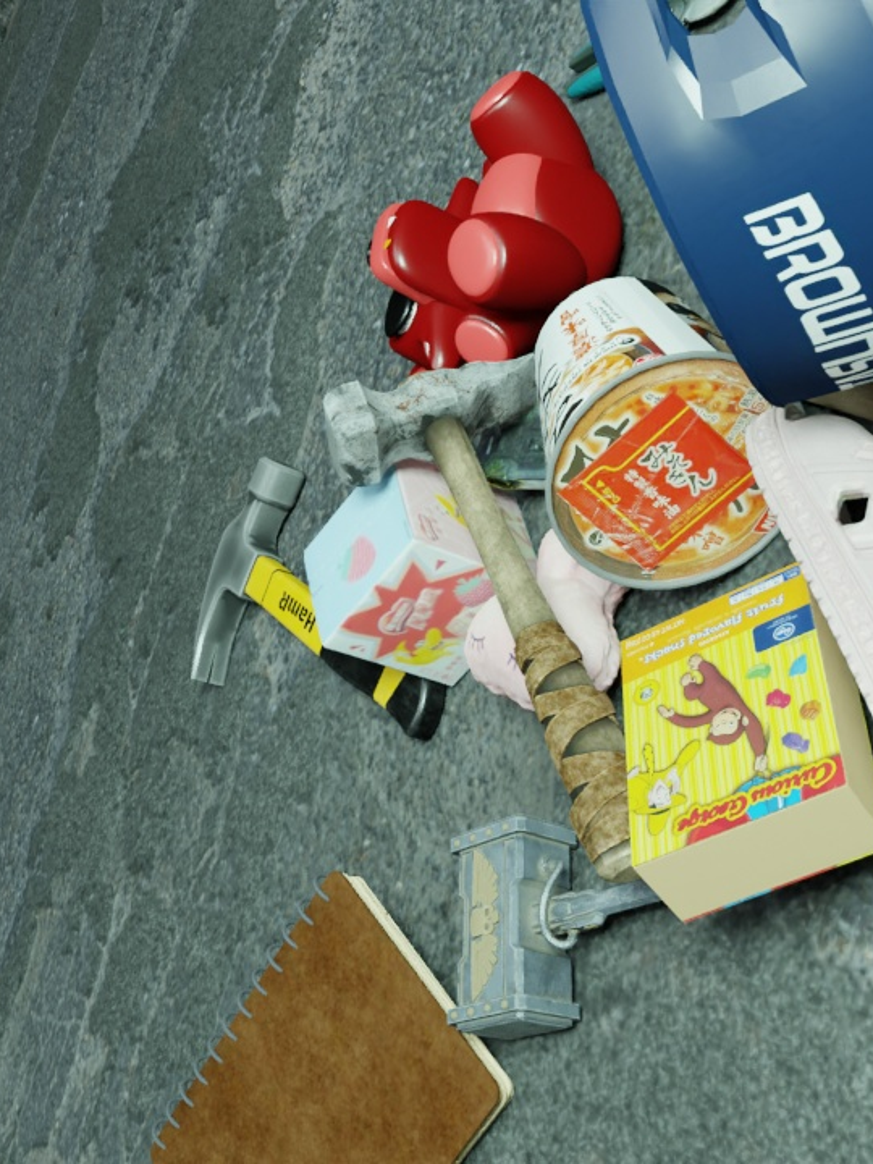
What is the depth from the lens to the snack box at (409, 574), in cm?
84.0
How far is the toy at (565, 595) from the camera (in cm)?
77.0
